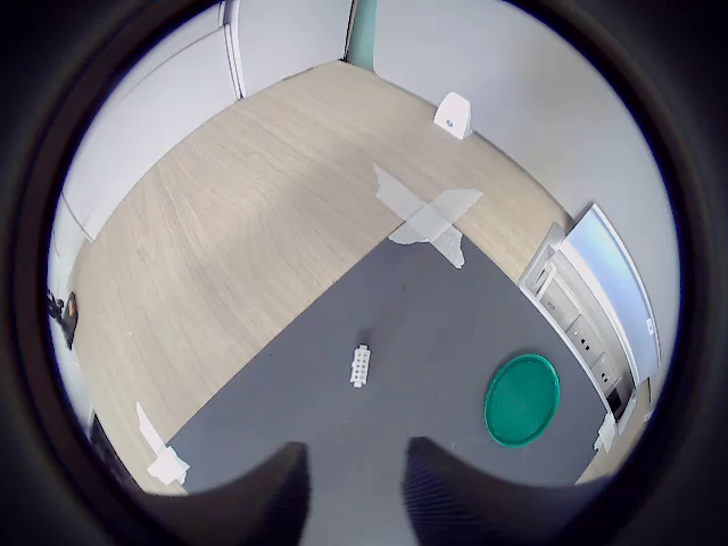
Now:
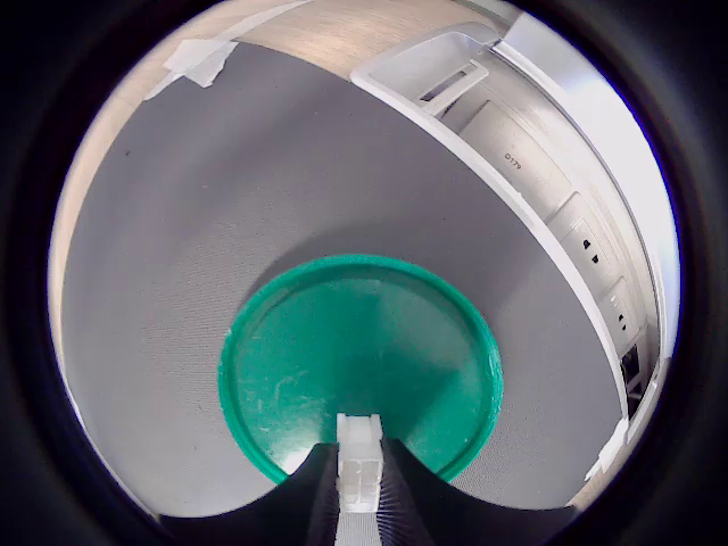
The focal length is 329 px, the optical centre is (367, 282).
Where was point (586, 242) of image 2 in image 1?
[582, 340]
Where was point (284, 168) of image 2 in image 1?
[506, 327]
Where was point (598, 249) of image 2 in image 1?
[589, 342]
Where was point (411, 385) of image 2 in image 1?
[538, 391]
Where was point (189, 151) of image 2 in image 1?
[465, 311]
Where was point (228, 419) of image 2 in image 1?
[486, 415]
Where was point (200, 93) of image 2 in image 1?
[456, 273]
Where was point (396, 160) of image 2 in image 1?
[534, 325]
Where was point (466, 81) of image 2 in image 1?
[549, 279]
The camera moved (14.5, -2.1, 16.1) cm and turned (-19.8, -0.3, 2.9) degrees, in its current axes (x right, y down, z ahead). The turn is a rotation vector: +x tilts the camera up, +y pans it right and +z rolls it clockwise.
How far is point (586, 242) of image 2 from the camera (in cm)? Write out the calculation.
Match in image 1: (582, 340)
Lens distortion: too large to triangulate
Estimated depth ≈ 17.5 cm
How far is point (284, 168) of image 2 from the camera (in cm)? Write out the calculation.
Match in image 1: (506, 327)
Lens distortion: too large to triangulate
Estimated depth ≈ 8.7 cm
